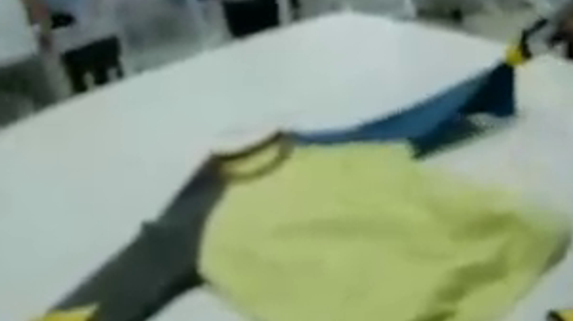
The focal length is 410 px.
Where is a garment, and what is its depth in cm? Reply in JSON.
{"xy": [251, 18], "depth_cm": 214.9}
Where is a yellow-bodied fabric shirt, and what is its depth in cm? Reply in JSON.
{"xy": [377, 260], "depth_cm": 38.9}
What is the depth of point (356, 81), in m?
0.839
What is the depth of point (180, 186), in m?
0.564
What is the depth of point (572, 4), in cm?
43.5
